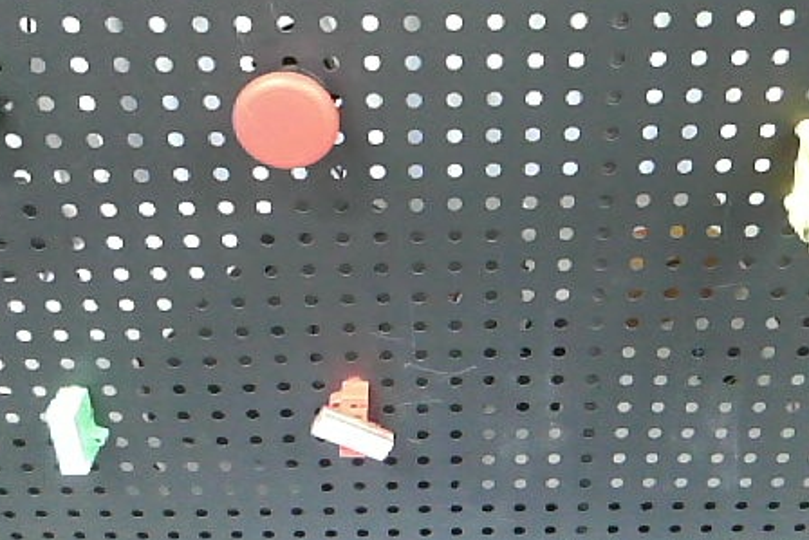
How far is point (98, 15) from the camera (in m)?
0.333
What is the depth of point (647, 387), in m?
0.415
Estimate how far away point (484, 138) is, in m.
0.357
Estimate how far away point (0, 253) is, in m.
0.376
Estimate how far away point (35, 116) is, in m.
0.350
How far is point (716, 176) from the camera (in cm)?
36.8
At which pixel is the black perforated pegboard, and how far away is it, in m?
(546, 176), 0.367 m
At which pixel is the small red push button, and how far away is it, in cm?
(284, 120), 32.6 cm
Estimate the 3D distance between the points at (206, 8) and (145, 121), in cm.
5.4
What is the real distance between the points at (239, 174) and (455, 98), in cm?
9.4
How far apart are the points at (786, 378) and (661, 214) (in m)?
0.111
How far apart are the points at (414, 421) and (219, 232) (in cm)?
13.3
